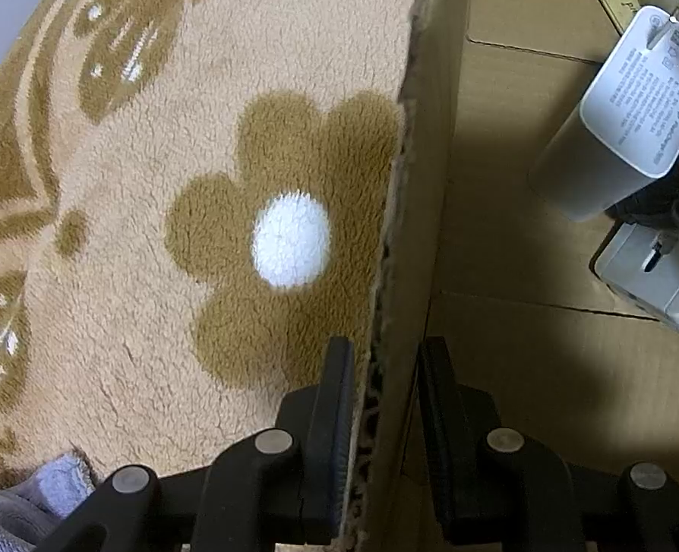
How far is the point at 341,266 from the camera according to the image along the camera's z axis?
0.168m

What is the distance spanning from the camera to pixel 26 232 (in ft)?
0.746

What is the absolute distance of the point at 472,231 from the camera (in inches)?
6.15

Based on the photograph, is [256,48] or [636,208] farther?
[256,48]

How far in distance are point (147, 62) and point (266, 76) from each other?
0.248ft

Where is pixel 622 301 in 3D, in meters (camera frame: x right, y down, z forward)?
(0.098, 0.011, 0.142)

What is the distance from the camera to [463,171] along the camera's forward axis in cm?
15.9

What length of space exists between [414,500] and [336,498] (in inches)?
3.58

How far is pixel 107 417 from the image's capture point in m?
0.185

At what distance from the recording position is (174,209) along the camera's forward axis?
7.43 inches

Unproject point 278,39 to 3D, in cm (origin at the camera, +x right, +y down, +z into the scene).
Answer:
(-2.9, -10.4, 18.8)

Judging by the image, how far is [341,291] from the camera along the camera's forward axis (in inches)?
6.58

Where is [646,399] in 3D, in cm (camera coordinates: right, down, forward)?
(10.7, 4.7, 13.7)

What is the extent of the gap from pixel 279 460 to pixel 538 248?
115 mm

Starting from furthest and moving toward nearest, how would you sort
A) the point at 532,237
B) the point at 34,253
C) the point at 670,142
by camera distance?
the point at 34,253 → the point at 532,237 → the point at 670,142

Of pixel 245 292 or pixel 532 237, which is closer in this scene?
pixel 532 237

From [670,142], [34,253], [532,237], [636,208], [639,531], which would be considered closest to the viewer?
[639,531]

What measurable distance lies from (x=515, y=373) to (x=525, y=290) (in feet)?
0.093

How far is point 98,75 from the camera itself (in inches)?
8.85

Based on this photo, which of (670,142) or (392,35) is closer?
(670,142)

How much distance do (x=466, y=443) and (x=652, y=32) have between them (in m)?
0.114

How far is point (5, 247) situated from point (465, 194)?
0.258 meters

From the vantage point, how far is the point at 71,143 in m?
0.224
